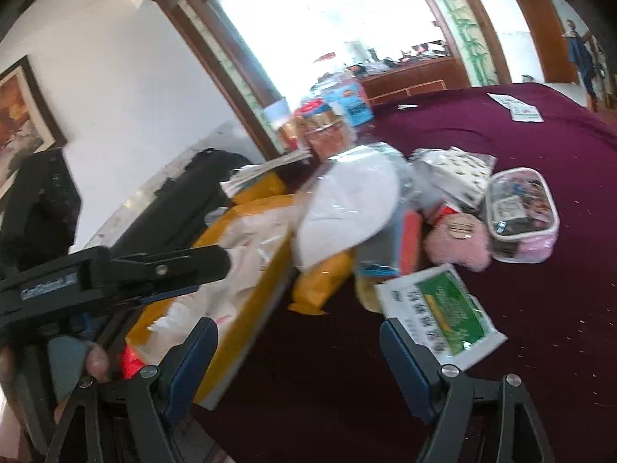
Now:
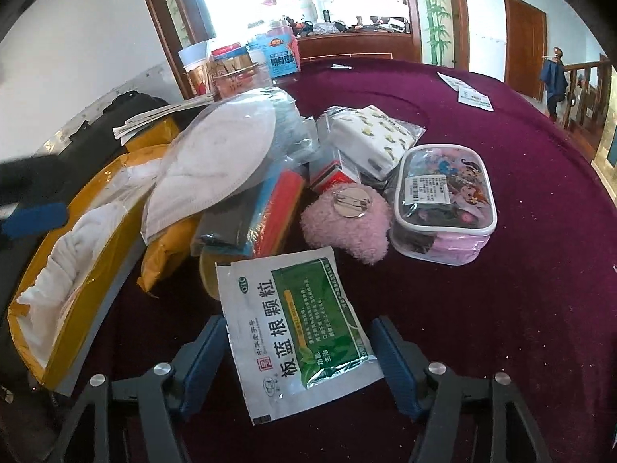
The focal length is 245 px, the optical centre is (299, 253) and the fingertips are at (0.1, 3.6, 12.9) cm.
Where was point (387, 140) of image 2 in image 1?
[473, 175]
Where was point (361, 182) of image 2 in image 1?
[461, 212]
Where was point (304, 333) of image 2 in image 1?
[446, 321]
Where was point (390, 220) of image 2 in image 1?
[487, 236]
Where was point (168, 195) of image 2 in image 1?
[320, 235]
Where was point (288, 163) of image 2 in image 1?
[404, 203]
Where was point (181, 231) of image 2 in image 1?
[340, 261]
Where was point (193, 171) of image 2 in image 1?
[339, 215]
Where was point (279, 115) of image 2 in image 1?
[395, 166]
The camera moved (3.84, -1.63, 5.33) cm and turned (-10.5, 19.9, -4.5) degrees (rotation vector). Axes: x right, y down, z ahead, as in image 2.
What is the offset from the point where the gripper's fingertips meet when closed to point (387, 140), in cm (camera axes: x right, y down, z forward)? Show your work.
Match in image 1: (473, 175)
Lens distortion: too large to triangulate
Depth by eye: about 16.2 cm
Right of the camera: about 6.6 cm
Down from the camera: about -8.5 cm
Offset = (right, down, depth) - fingertips = (6.6, -8.5, 16.2) - (0.1, 3.6, 12.9) = (6.5, -12.1, 3.3) cm
Is that point where the fingertips would close? no
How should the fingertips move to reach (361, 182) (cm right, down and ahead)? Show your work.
Match in image 1: (461, 212)
Lens distortion: too large to triangulate
Depth by eye: about 17.1 cm
Right of the camera: about 4.5 cm
Down from the camera: about -5.2 cm
Offset = (right, down, depth) - fingertips = (4.5, -5.2, 17.1) - (0.1, 3.6, 12.9) = (4.4, -8.8, 4.2) cm
Is that point where the fingertips would close? no
